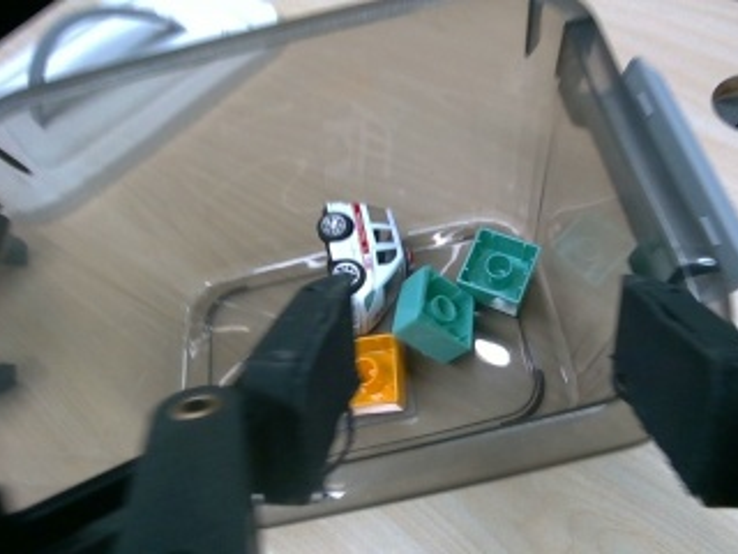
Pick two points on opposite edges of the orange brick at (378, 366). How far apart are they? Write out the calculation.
True size: about 3.5 cm
Endpoints: (378, 335), (378, 412)
Apparent size = 412 - 335 = 77 px
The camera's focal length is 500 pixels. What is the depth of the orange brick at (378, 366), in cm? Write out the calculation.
Depth = focal length * true size / apparent size = 500 * 3.5 / 77 = 22.7 cm
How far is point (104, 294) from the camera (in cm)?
30.3
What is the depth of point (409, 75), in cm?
20.6
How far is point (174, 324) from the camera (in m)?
0.28
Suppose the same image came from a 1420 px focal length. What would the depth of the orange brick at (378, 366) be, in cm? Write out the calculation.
Depth = focal length * true size / apparent size = 1420 * 3.5 / 77 = 64.5 cm
